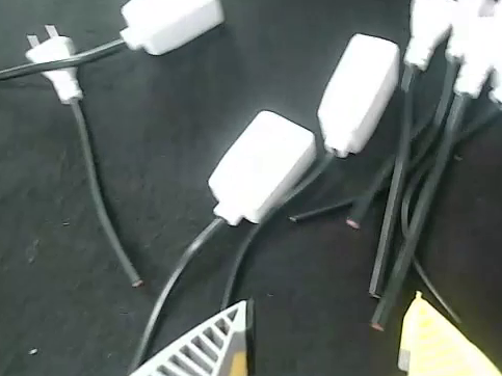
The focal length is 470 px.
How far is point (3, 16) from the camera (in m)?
0.267
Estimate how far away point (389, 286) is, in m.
0.202
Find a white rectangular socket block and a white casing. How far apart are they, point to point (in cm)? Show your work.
White rectangular socket block: at (270, 156), depth ≈ 20.2 cm
White casing: at (365, 78), depth ≈ 20.6 cm
Difference across the image ≈ 5.4 cm
Depth difference = 20.6 - 20.2 = 0.4 cm
Total distance = √(difference across the image² + depth difference²) = √(5.4² + 0.4²) = 5.4 cm
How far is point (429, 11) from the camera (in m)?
0.228
